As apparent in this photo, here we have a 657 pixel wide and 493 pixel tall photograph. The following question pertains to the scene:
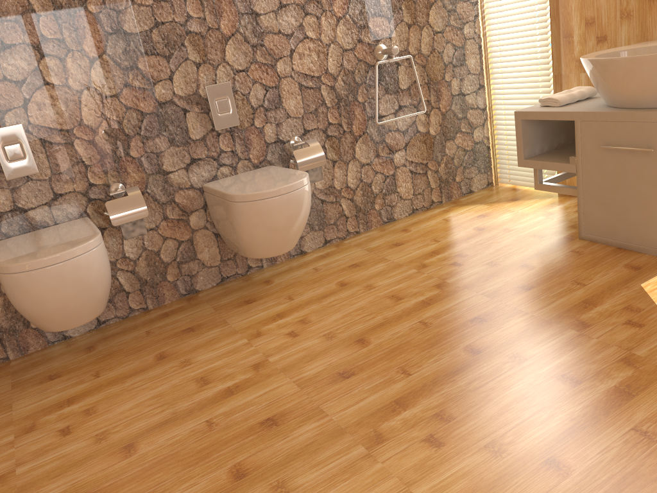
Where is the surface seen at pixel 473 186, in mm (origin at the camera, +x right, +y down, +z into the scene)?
(887, -368, 3487)

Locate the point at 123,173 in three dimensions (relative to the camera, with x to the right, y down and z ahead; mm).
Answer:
(-888, -315, 2465)

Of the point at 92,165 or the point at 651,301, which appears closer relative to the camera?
the point at 651,301

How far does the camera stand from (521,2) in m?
3.05

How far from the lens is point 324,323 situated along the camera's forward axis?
2.23m

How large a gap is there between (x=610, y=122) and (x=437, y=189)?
1.21 metres

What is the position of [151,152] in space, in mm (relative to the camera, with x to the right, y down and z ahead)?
(-780, -413, 2503)

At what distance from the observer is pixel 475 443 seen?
4.74ft

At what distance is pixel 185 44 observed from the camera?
8.15 feet

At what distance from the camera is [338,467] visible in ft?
4.77

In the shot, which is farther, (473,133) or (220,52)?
(473,133)

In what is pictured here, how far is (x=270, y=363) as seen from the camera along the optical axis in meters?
2.01

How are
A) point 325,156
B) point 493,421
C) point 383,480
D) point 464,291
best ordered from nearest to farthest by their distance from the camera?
point 383,480, point 493,421, point 464,291, point 325,156

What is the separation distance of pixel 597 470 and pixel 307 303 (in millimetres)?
1359

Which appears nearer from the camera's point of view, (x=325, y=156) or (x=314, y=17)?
(x=314, y=17)

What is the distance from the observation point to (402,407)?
1.64 metres

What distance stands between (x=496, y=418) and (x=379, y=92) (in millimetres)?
1977

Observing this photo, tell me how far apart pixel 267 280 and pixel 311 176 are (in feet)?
1.80

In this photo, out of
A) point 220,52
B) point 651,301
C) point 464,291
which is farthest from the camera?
point 220,52

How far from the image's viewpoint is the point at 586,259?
7.72 ft

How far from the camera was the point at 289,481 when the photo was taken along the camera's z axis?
144 centimetres

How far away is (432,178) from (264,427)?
2056 millimetres

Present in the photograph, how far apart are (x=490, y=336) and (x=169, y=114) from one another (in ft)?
5.38
